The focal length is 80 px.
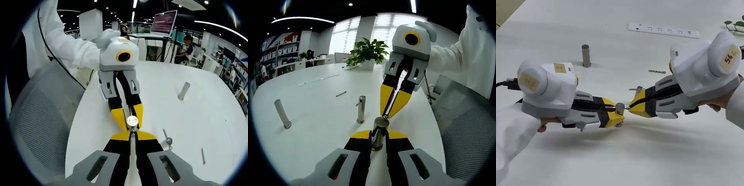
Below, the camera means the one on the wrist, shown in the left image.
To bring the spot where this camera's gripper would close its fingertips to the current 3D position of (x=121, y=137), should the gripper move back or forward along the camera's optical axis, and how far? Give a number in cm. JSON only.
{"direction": "back", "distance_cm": 3.8}

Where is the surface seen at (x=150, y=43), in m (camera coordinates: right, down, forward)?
(0.461, -1.152, 1.576)

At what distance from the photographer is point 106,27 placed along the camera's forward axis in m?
3.694

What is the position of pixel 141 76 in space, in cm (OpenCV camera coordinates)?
(5.1, -7.9, 34.6)

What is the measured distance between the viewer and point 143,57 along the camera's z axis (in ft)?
3.456

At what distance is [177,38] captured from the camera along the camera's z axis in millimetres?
1179

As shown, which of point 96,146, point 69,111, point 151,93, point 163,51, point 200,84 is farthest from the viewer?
point 163,51

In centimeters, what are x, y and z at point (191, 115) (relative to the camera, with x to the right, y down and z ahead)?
(19.7, 6.6, 19.9)

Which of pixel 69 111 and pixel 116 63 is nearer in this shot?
pixel 116 63

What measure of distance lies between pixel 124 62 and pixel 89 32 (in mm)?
4336

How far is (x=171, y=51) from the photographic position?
1539mm

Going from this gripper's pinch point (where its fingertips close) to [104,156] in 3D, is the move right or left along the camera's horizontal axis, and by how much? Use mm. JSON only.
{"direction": "left", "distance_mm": 24}

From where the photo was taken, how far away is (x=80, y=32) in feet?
8.326

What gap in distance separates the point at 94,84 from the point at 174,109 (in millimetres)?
297

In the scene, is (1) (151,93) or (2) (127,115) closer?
(2) (127,115)

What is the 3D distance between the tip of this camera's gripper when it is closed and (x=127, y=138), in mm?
39

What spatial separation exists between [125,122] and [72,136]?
0.500ft

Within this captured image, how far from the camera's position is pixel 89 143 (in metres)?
0.146

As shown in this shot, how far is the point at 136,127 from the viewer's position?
0.132 meters

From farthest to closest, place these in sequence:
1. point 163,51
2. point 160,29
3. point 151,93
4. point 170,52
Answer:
point 170,52, point 163,51, point 160,29, point 151,93

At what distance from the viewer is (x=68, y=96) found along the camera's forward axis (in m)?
0.209

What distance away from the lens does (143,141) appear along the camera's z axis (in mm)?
79

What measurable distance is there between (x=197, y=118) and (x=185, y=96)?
0.096 metres

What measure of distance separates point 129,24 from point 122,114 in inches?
211.16

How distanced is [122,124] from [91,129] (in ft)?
0.319

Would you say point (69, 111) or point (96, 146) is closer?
point (96, 146)

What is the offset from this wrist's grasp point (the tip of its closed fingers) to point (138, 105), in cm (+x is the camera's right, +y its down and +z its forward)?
(1.2, -4.0, 2.9)
